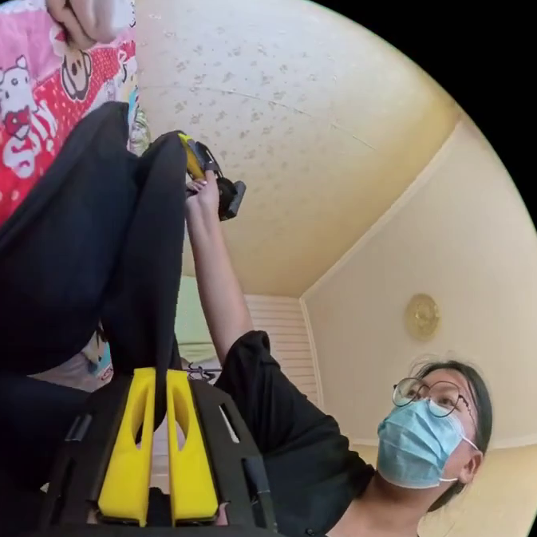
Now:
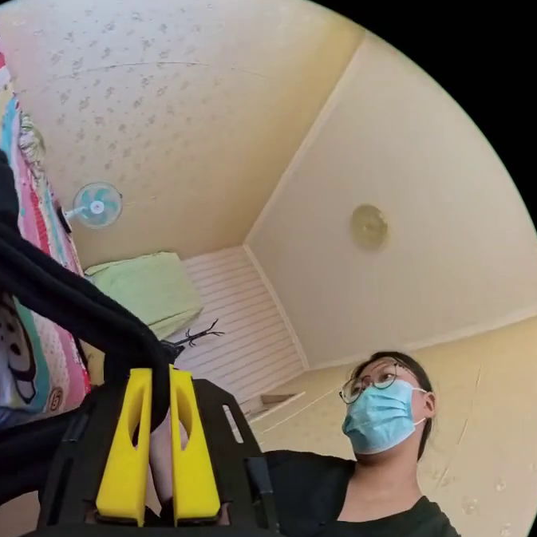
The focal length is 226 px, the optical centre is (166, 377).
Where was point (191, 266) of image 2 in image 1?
[248, 302]
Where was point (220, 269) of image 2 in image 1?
[272, 314]
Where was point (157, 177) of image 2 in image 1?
[243, 211]
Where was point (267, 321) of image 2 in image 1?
[300, 377]
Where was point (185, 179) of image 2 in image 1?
[267, 221]
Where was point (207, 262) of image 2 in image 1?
[262, 304]
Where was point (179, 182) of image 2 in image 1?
[261, 221]
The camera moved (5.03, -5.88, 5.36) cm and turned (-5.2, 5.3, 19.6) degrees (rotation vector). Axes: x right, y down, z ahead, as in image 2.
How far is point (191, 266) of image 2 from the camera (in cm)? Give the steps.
Same point in image 1: (248, 302)
Lens distortion: too large to triangulate
Estimated depth ≈ 270.0 cm
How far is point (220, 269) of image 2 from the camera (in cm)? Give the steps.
Same point in image 1: (272, 314)
Lens distortion: too large to triangulate
Estimated depth ≈ 270.9 cm
